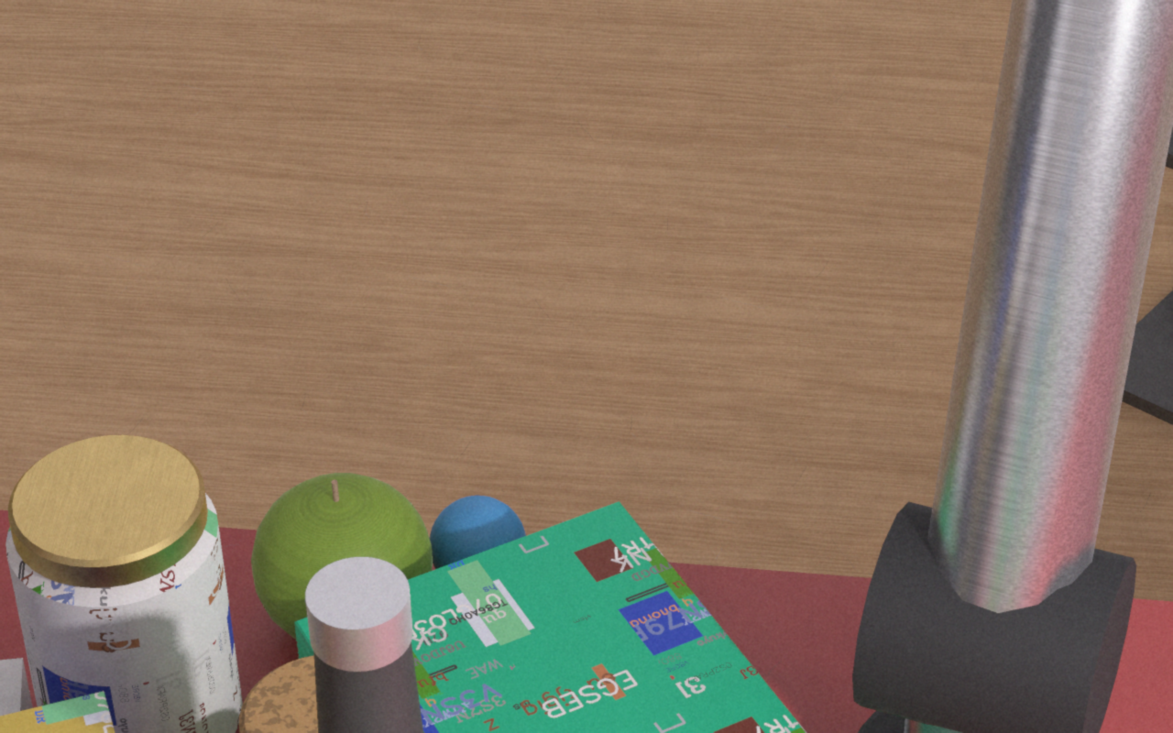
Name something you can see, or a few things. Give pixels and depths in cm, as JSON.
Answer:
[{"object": "jar", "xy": [125, 585], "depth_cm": 109.3}]

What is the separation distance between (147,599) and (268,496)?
1411 mm

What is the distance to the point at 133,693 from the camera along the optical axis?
1122mm

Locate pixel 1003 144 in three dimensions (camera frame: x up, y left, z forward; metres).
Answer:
(0.076, -0.143, 0.976)

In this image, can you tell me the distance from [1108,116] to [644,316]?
5.706ft

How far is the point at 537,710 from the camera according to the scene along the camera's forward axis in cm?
111.2

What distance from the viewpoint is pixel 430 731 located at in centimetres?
110.5

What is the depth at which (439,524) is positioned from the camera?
1231mm

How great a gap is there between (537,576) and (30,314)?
162.2 centimetres

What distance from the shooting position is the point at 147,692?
1124 mm

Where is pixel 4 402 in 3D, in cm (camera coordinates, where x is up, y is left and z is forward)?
(-3.3, 53.4, 260.5)

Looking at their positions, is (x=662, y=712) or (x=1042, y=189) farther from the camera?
(x=662, y=712)

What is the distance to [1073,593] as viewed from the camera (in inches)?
40.51

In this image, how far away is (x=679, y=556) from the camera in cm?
243.2

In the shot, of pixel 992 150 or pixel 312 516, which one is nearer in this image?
pixel 992 150

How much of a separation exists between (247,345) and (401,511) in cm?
148.6

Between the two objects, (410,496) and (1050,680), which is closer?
(1050,680)

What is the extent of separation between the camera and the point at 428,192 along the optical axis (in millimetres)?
2846
